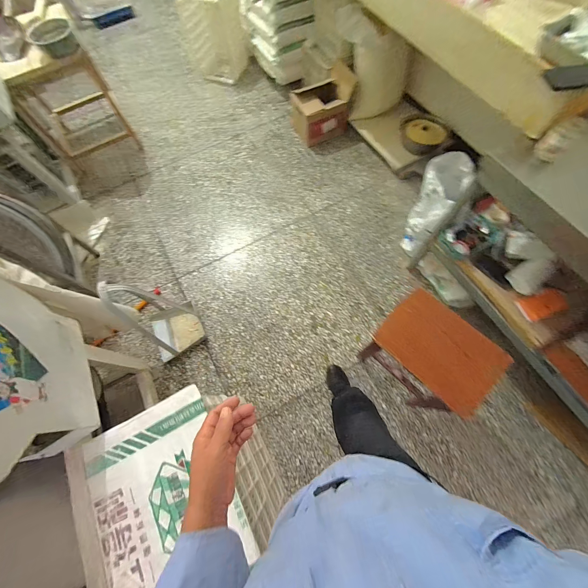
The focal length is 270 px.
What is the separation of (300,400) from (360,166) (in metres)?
1.54

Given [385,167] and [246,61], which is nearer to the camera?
[385,167]

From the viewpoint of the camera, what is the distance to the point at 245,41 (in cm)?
208.7

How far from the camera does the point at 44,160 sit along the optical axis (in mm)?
1499

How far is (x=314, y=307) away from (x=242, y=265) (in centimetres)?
49.9

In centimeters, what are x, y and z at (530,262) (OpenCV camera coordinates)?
(93.7, -12.5, 105.5)

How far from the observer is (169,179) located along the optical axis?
183.6cm

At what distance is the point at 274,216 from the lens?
1.69m

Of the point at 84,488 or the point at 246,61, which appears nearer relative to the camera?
the point at 84,488

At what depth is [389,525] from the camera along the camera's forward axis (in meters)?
0.25

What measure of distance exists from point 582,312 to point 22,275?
198.0 centimetres

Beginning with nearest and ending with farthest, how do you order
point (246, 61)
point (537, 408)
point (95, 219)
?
point (537, 408) → point (95, 219) → point (246, 61)

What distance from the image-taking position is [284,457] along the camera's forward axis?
1186mm

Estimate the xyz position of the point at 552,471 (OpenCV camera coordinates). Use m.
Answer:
(1.095, 0.750, 1.126)

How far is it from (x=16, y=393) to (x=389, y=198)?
183.1 cm

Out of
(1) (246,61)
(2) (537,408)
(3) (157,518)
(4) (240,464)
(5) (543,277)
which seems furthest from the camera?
(1) (246,61)

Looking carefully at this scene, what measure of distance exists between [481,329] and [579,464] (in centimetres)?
63.7

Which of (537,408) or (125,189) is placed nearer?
(537,408)

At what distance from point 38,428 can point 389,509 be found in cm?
72.2

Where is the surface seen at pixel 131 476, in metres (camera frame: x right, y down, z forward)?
(-0.416, 0.468, 0.682)

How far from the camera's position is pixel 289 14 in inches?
64.38

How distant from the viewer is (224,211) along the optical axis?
1725 mm

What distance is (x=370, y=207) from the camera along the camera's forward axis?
1700 mm
